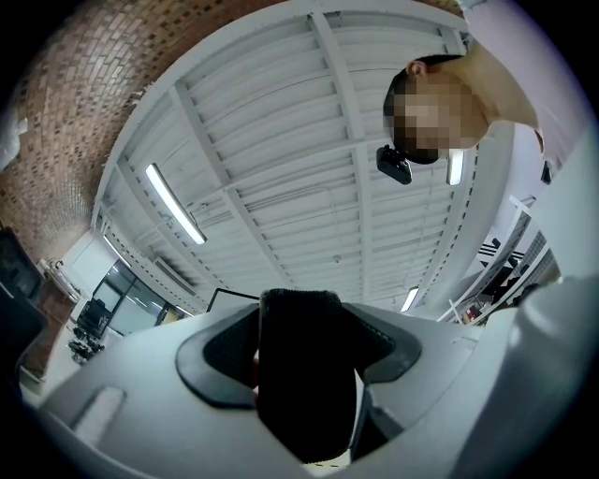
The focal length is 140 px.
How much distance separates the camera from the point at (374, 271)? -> 2.66 meters.
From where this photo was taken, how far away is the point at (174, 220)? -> 2.13 meters.
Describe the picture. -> A fisheye view looks up past a black and white gripper at a white ribbed ceiling with strip lights, with a brick wall on the left and a person with a blurred face at the upper right.
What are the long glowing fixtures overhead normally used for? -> They are used to light up the room.
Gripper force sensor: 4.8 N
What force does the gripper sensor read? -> 4.8 N
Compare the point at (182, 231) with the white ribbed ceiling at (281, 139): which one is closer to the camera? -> The white ribbed ceiling at (281, 139).
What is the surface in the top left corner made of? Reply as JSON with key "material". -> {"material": "brick"}
